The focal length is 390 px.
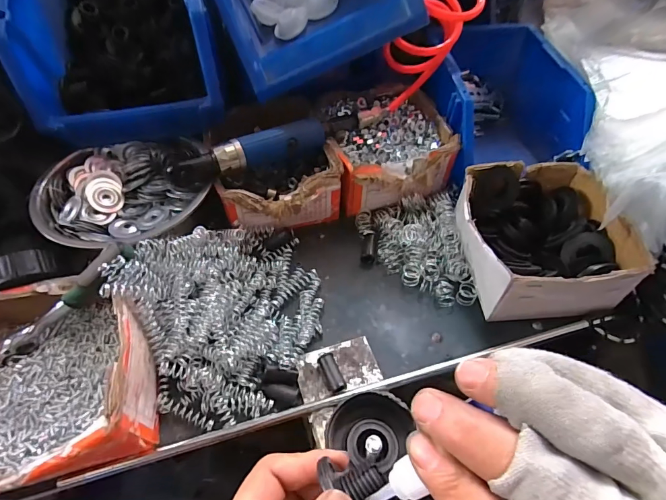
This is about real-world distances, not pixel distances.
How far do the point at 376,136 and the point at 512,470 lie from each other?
1.386ft

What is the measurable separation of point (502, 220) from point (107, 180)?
439 mm

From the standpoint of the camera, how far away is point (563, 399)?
0.129 meters

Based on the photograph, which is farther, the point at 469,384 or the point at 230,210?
the point at 230,210

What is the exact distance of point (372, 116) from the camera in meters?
0.472

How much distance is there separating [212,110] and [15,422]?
1.129ft

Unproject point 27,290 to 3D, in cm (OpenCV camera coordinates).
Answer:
(-27.2, 3.6, 33.2)

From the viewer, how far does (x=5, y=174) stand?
1.342ft

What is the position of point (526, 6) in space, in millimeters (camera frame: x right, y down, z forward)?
(323, -407, 664)

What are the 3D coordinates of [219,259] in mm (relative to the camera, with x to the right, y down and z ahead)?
(-117, 9, 391)

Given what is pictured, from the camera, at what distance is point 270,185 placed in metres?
0.458

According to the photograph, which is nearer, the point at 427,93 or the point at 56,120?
the point at 56,120

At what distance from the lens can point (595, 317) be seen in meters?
0.376

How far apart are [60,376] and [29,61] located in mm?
315

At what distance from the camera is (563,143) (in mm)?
481

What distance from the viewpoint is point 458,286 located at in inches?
15.87

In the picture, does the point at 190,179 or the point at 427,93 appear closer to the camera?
the point at 190,179

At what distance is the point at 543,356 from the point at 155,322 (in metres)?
0.302

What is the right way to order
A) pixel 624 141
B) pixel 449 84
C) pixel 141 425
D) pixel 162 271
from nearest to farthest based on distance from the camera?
pixel 141 425 → pixel 162 271 → pixel 624 141 → pixel 449 84

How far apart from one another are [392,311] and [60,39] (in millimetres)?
513

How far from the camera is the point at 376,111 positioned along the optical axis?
1.546 feet

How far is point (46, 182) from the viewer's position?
0.403 meters

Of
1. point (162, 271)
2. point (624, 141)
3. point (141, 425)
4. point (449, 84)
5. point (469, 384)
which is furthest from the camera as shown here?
point (449, 84)
